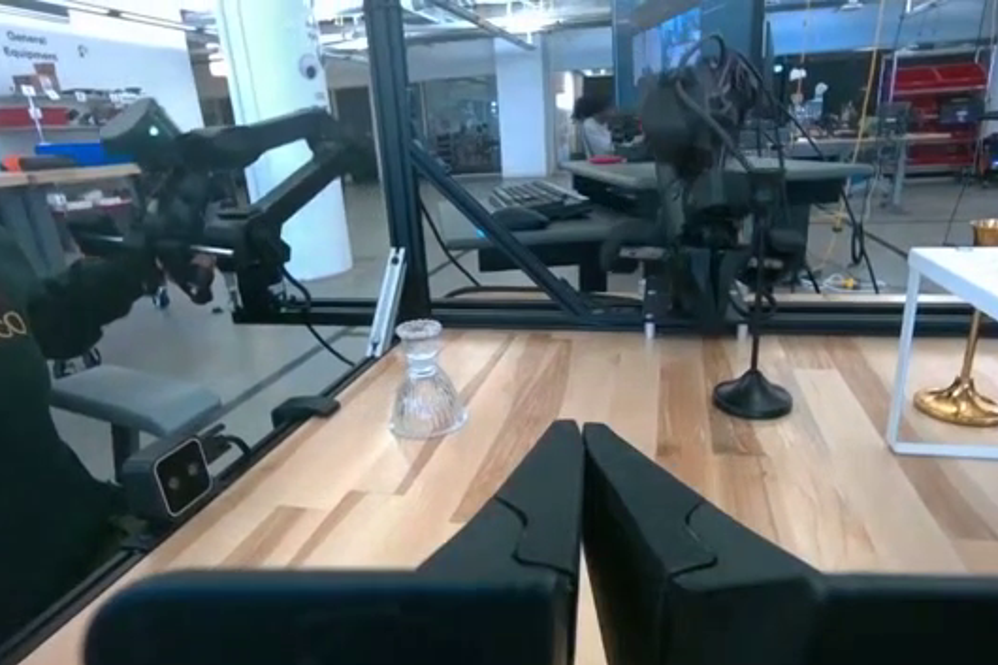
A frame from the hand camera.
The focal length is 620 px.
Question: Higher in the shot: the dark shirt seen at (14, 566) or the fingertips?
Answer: the fingertips

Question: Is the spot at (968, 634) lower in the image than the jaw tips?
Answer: yes

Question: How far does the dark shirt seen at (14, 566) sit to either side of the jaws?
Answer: 12.9 inches left

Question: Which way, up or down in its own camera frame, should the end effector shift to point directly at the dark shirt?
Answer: down

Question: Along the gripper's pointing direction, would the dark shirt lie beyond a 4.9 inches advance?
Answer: yes

